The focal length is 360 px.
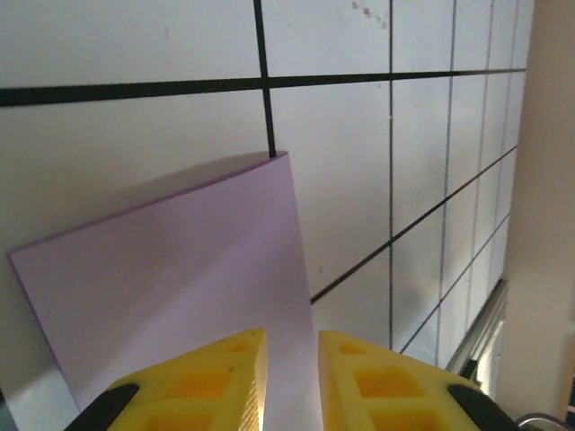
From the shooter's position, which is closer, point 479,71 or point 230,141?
point 230,141

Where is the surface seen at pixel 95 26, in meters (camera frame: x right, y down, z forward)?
(-0.046, -0.047, 0.086)

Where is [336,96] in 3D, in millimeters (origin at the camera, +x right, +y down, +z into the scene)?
(23, -56, 163)

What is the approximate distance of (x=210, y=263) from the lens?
123 mm

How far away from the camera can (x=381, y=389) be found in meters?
0.072

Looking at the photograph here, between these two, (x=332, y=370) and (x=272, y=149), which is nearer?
(x=332, y=370)

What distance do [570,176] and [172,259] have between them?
60.9 cm

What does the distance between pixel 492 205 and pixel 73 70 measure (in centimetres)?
47.2

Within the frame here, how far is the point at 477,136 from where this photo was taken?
0.344 metres

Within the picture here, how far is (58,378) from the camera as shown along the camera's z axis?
0.091 meters

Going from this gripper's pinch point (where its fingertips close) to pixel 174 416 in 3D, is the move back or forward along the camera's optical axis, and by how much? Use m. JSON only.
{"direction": "back", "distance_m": 0.035}

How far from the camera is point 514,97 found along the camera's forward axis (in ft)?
1.447

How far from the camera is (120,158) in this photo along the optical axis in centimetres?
9.5

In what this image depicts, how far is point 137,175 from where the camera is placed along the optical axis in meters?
0.099

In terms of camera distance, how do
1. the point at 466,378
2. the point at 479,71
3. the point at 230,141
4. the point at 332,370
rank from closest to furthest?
1. the point at 332,370
2. the point at 230,141
3. the point at 479,71
4. the point at 466,378

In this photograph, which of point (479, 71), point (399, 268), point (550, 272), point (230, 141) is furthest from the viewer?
point (550, 272)

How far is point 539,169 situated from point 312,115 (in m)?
0.535

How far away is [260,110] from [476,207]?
0.333m

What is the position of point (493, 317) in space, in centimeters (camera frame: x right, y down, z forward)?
(33.4, 16.1, 56.7)

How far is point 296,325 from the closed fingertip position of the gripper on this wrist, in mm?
74

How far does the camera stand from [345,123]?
17.1 cm

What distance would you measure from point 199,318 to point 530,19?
1.771 feet

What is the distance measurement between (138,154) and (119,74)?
21 millimetres

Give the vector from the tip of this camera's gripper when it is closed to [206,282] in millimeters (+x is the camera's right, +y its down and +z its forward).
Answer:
(-29, -12, 29)

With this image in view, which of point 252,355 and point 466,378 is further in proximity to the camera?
point 466,378

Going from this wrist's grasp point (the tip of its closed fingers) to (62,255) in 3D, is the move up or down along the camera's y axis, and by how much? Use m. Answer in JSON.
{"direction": "up", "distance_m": 0.025}

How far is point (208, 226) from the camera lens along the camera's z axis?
0.120 metres
